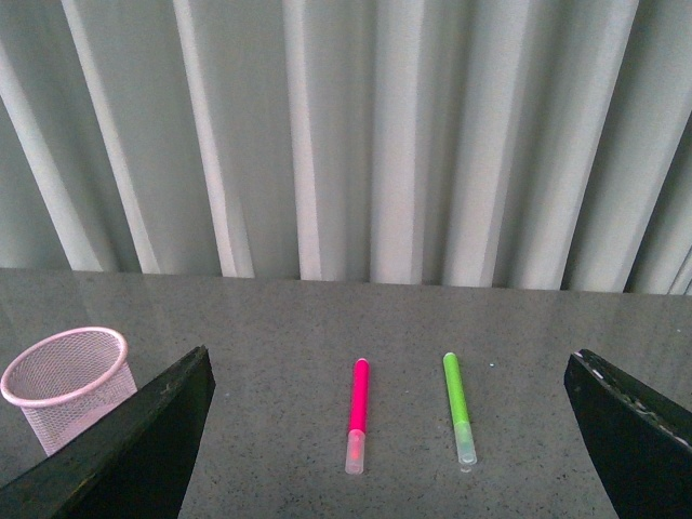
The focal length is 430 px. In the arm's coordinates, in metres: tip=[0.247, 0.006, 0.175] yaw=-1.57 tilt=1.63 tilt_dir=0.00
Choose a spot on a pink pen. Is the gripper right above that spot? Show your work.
Pink pen: pixel (357, 413)
Going straight down, the gripper lands: below the image
Error right in the image ≈ -0.005 m
Error up in the image ≈ 0.227 m
Image right, in the arm's axes = (cos(yaw), sin(yaw)) = (cos(-1.57), sin(-1.57)) = (0.001, -1.000)
Image up, in the arm's axes = (-sin(yaw), cos(yaw)) = (1.000, 0.001)
Move = error right * image right + error up * image up = -0.005 * (0.001, -1.000) + 0.227 * (1.000, 0.001) = (0.227, 0.005) m
Target = tip + move = (0.247, 0.006) + (0.227, 0.005) = (0.474, 0.011) m
Length of the move = sqrt(0.227^2 + 0.005^2) = 0.227 m
Lined up (within 0.02 m)? 0.227 >= 0.02, so no
